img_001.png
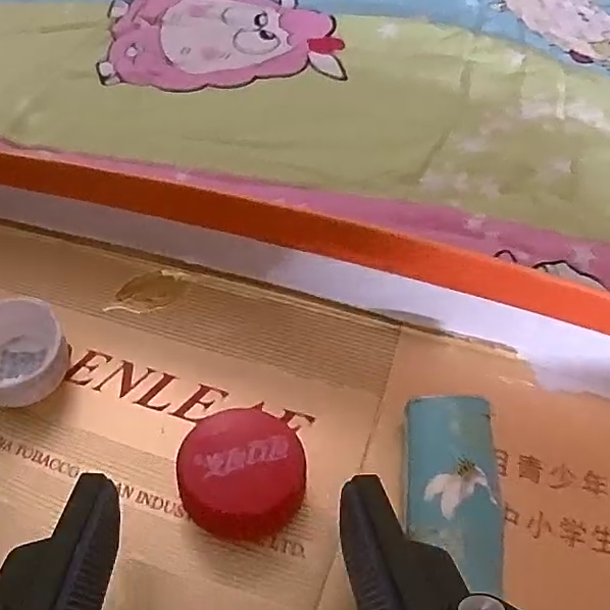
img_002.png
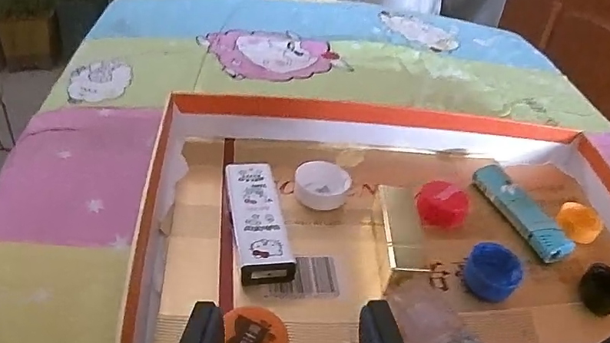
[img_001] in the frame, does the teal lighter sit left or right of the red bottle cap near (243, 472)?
Right
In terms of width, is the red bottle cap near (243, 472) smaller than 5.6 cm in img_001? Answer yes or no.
Yes
